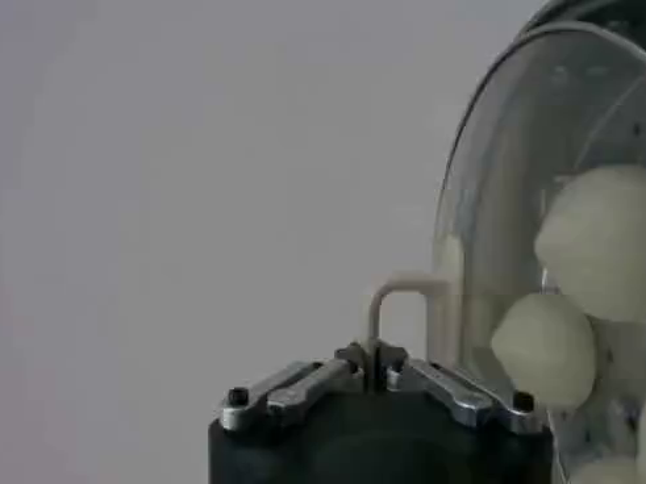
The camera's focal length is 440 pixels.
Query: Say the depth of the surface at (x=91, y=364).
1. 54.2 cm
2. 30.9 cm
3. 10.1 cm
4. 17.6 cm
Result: 1.
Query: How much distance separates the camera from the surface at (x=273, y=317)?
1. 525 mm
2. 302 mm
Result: 1.
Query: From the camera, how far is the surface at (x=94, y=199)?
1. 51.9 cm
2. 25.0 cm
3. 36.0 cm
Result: 1.
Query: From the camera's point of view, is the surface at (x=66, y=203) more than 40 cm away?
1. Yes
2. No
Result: 1.
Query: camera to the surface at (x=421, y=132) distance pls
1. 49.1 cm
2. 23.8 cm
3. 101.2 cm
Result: 1.
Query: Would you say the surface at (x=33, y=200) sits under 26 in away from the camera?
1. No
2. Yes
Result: 2.
